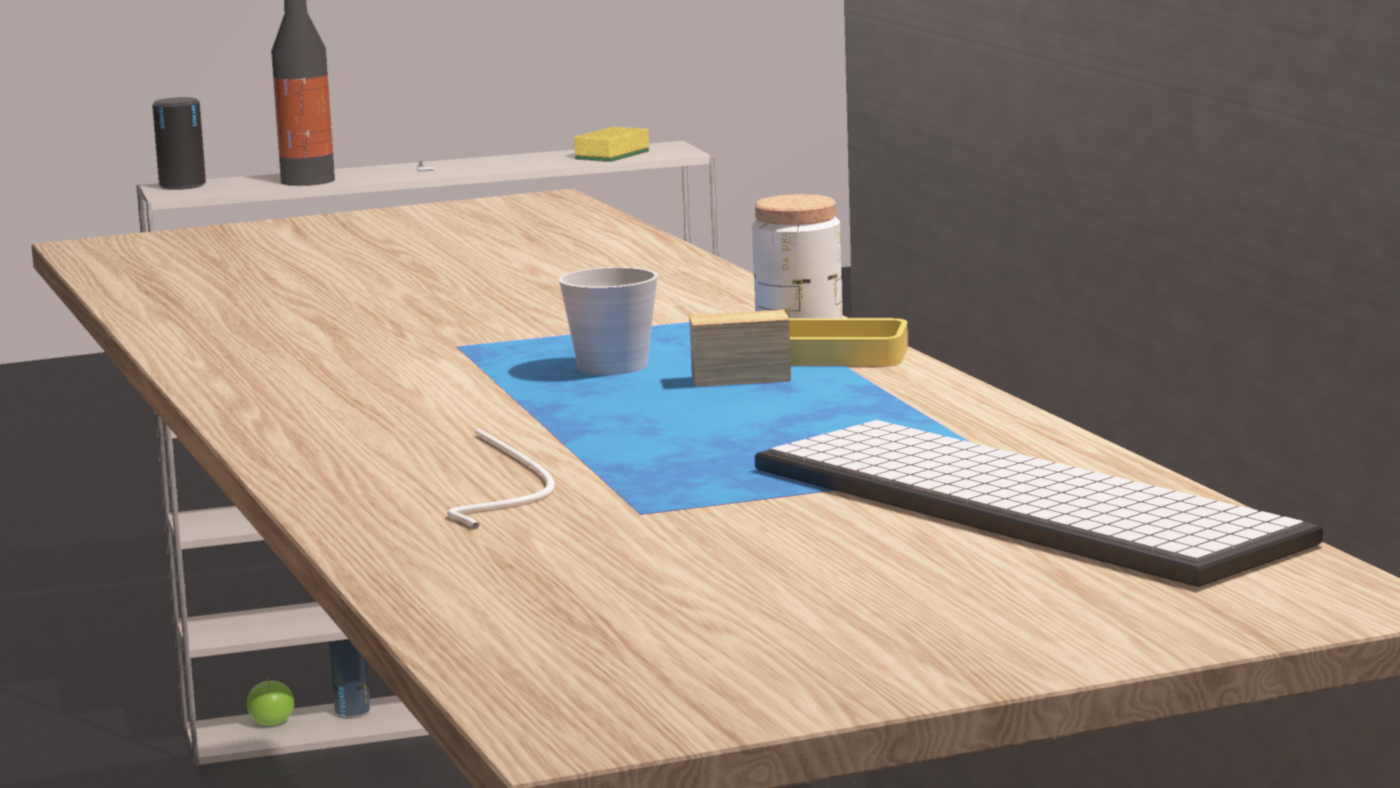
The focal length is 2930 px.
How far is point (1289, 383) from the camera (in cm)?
270.3
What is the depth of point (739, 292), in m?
2.867
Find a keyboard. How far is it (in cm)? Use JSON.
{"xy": [1043, 502], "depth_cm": 205.5}
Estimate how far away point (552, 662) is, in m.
1.817
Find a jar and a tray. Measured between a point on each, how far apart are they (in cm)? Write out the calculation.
Jar: at (797, 257), depth ~ 262.2 cm
Tray: at (847, 342), depth ~ 254.2 cm
Difference in the image plane ~ 8.8 cm
Depth difference = 262.2 - 254.2 = 8.0 cm
Distance = sqrt(difference in the image plane**2 + depth difference**2) = sqrt(8.8**2 + 8.0**2) = 11.9 cm
